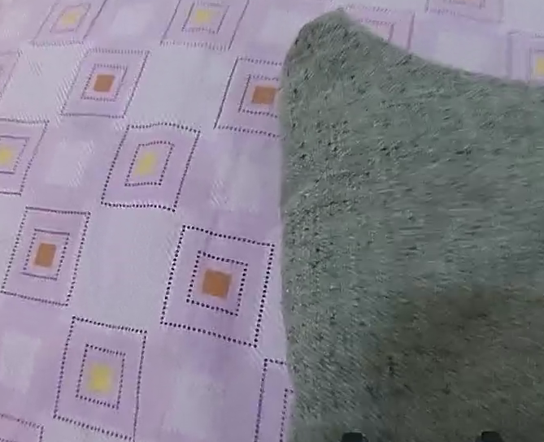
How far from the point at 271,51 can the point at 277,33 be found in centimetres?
1.2

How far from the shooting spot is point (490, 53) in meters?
0.248

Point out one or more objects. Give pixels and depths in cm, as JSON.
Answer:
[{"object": "lilac bedsheet", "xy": [14, 119], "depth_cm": 27.2}]

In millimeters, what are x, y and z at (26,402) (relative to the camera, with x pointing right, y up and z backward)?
(-95, -63, -207)

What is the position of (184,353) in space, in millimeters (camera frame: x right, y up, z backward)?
(-31, -44, -202)

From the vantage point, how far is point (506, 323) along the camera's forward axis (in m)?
0.155

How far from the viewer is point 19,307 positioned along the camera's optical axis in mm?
225

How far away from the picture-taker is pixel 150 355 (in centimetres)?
20.4

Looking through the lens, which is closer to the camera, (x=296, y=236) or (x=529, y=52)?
(x=296, y=236)

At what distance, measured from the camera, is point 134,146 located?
0.813ft

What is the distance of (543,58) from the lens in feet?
0.797

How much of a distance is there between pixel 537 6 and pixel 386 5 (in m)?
0.073

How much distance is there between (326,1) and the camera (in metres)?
0.274

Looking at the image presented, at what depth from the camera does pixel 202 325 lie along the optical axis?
0.205m

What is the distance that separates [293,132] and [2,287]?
133mm

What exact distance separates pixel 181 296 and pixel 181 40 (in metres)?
0.130

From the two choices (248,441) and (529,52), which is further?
(529,52)
